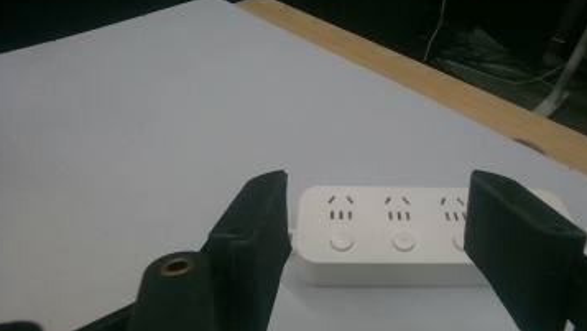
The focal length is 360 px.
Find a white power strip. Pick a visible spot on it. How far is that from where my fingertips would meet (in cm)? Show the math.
Where the fingertips would meet: at (366, 195), depth ≈ 11.2 cm
White power strip: at (379, 236), depth ≈ 24.2 cm
Forward = object depth - fingertip depth = 24.2 - 11.2 = 13.0 cm
Right of the fingertips ≈ 1.9 cm
Down from the fingertips ≈ 3.5 cm
Total distance = √(forward² + right² + down²) = √(13.0² + 1.9² + 3.5²) = 13.6 cm
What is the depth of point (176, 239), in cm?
26.9
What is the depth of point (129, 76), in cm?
42.1
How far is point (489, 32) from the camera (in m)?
1.831
